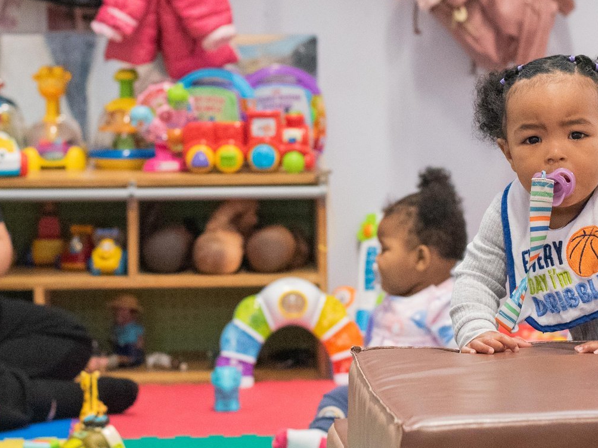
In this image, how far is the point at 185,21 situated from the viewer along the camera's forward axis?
4272 millimetres

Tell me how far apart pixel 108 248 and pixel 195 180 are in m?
0.34

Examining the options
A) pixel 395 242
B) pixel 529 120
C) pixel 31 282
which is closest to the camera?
pixel 529 120

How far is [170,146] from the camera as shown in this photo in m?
4.22

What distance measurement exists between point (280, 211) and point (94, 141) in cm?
66

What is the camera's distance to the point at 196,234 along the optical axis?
14.4 feet

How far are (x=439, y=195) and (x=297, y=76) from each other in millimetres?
1339

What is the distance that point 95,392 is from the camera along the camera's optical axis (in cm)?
359

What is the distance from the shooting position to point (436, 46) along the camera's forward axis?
14.7ft

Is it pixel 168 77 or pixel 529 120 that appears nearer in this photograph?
pixel 529 120

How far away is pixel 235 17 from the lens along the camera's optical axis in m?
4.48

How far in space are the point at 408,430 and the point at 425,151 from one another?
10.6 ft

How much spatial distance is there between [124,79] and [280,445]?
5.57 ft

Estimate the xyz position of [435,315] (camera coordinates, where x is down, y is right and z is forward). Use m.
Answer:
(0.21, 0.31, 3.09)

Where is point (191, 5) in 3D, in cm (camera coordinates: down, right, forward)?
(-68, -34, 423)

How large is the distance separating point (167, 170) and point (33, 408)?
0.98 m

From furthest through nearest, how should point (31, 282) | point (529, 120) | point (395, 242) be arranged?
point (31, 282) → point (395, 242) → point (529, 120)

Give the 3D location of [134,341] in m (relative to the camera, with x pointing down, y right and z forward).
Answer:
(0.37, -0.52, 4.29)

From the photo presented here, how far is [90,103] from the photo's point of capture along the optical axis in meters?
4.47

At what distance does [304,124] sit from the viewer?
14.0 feet

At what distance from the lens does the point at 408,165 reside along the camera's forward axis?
178 inches

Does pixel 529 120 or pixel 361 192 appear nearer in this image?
pixel 529 120

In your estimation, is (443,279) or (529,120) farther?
(443,279)
